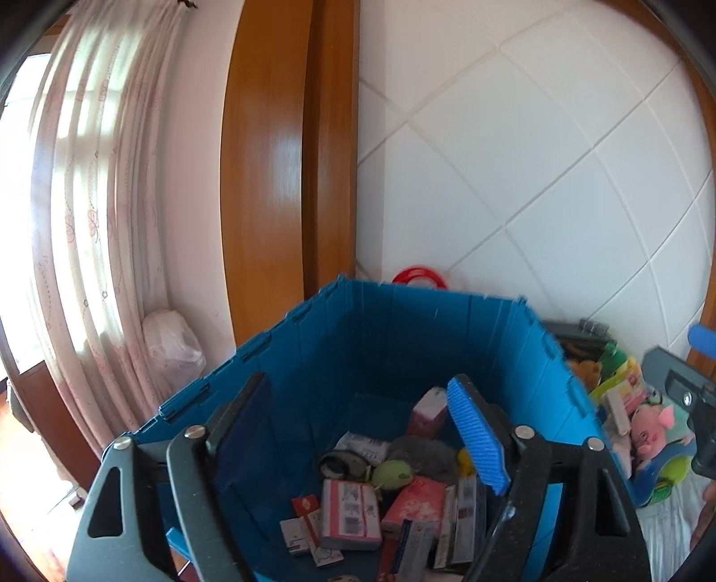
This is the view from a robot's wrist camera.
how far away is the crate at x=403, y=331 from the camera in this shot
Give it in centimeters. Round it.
I'd say 59 cm.
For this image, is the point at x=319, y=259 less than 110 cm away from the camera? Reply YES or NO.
YES.
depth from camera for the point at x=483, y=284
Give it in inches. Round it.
Close to 29 in.
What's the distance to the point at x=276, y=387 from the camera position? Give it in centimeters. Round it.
33 cm or so.
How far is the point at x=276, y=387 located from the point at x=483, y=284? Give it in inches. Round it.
Around 25 in, point to point.
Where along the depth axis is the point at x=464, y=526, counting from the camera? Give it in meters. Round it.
Roughly 0.26 m.
